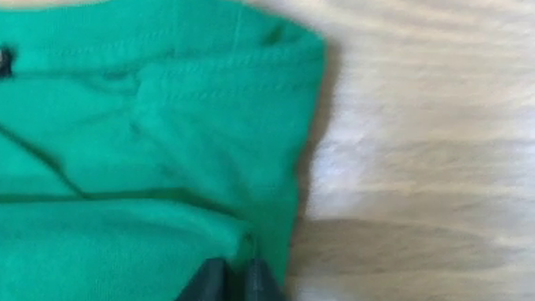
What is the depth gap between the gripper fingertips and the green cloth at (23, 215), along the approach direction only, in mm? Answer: 24 mm or so.
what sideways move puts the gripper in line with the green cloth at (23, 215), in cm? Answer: Estimate: 6.7 cm left.
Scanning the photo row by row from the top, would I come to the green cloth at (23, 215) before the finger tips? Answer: Yes.
